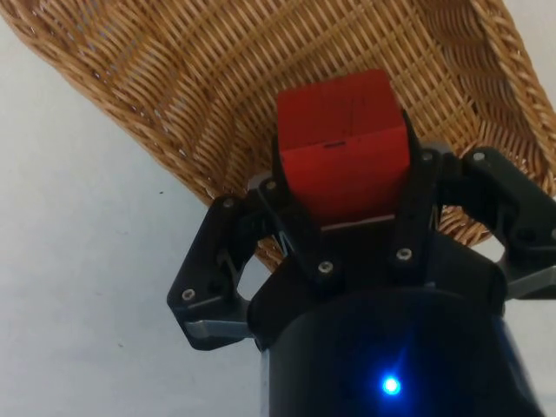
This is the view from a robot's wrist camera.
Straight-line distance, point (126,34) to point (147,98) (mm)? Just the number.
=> 37
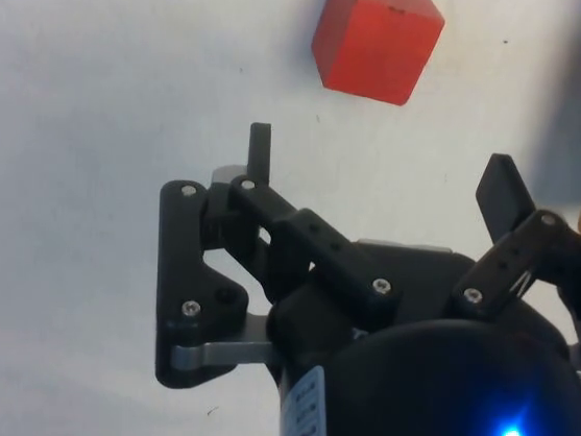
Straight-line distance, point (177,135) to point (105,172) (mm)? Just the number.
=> 54
